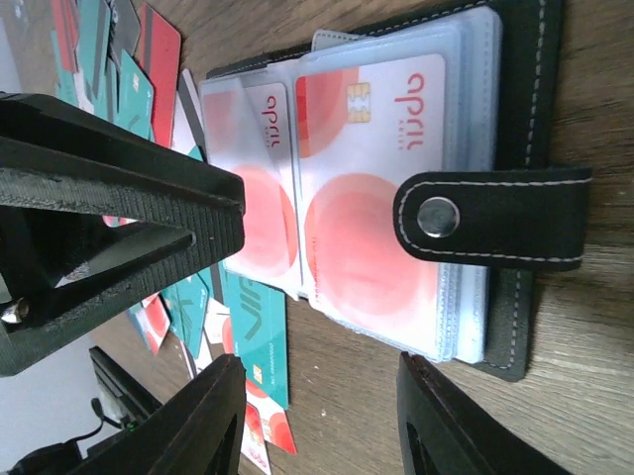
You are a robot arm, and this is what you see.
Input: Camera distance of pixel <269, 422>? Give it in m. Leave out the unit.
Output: 0.238
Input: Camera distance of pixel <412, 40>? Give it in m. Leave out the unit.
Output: 0.098
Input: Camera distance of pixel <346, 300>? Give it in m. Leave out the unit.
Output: 0.139
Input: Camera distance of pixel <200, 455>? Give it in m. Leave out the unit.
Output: 0.066
